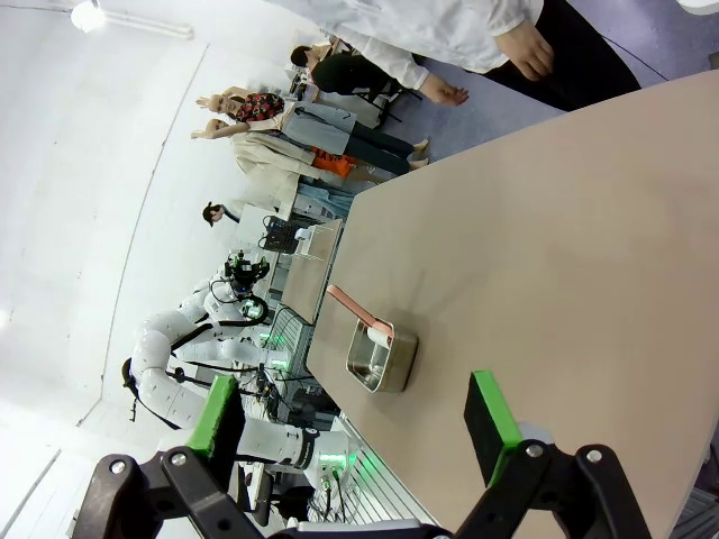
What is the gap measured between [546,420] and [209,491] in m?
0.41

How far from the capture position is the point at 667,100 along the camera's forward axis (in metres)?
0.33

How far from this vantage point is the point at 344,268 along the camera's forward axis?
1.21m

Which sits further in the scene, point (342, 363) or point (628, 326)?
point (342, 363)

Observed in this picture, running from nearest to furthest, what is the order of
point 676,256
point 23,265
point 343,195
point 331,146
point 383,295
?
point 676,256
point 383,295
point 331,146
point 343,195
point 23,265

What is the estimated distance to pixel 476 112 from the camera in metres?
2.46

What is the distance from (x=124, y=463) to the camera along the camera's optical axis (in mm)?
86

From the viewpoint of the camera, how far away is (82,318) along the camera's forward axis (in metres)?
4.32

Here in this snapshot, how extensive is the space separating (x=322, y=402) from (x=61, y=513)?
2.38m

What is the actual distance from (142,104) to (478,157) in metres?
5.09

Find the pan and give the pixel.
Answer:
(381, 356)

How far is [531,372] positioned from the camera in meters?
0.44

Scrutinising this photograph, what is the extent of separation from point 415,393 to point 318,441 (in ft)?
1.89

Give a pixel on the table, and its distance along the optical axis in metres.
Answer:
[585,226], 0.423 metres

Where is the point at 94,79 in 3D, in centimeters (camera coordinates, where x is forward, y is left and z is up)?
(404.6, 344.0, 252.8)

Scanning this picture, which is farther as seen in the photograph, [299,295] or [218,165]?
[218,165]

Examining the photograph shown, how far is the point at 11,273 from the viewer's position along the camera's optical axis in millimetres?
3889

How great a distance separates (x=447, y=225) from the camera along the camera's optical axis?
727 mm

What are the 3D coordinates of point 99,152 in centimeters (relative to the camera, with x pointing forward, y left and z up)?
(421.8, 327.5, 153.5)
